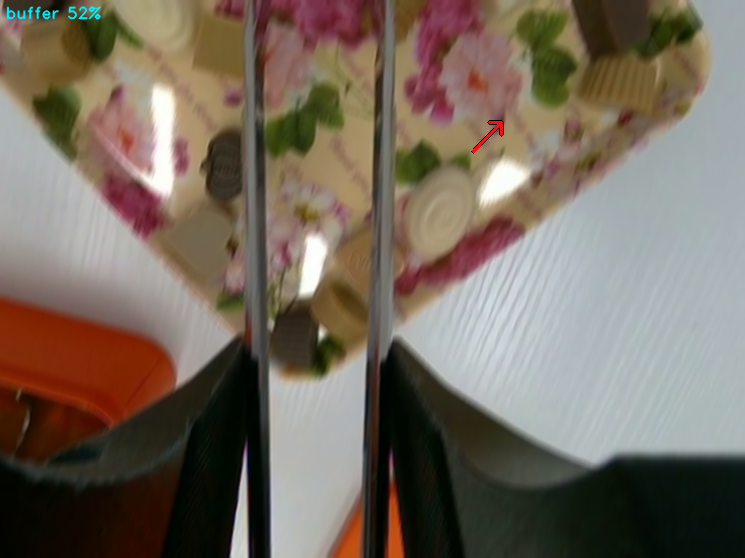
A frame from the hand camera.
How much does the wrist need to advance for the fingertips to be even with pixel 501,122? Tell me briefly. Around 10.9 centimeters to go.
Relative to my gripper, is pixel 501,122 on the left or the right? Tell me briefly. Hmm, right.
